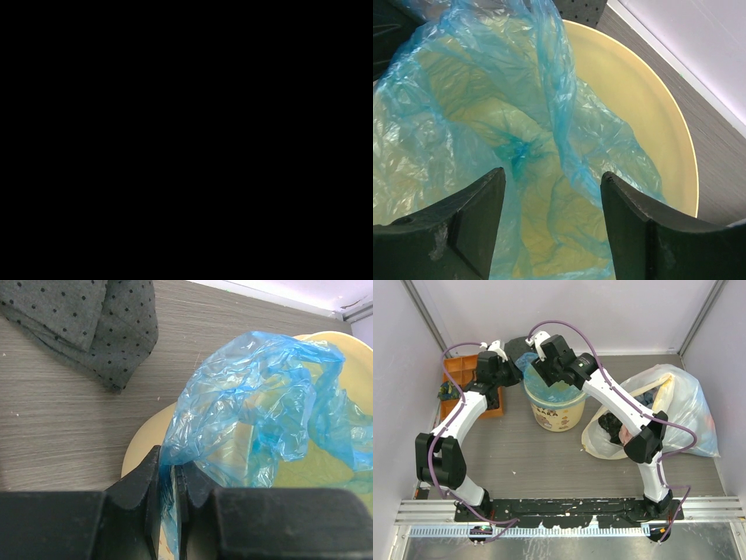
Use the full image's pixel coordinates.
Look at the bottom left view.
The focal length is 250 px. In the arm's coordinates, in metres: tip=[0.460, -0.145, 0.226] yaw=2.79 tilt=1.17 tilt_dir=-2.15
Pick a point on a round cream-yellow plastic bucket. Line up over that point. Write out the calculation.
Round cream-yellow plastic bucket: pixel (370, 364)
Going straight down, the gripper lands at: (167, 451)
Offset right in the picture ~ 0.174 m
Offset up in the picture ~ 0.080 m
Picture right, in the arm's axes = (cos(yaw), sin(yaw)) = (cos(2.79), sin(2.79)) = (-0.939, 0.344)
Picture up, in the arm's axes = (-sin(yaw), cos(yaw)) = (-0.344, -0.939)
Move = offset right * picture right + offset up * picture up = 0.174 * (-0.939, 0.344) + 0.080 * (-0.344, -0.939) = (-0.191, -0.015) m
Target = tip + move = (0.460, -0.145) + (-0.191, -0.015) = (0.269, -0.160) m
Length of the move = sqrt((-0.191)**2 + (-0.015)**2) = 0.192 m
Already lined up (within 0.02 m)? 0.192 >= 0.02, so no
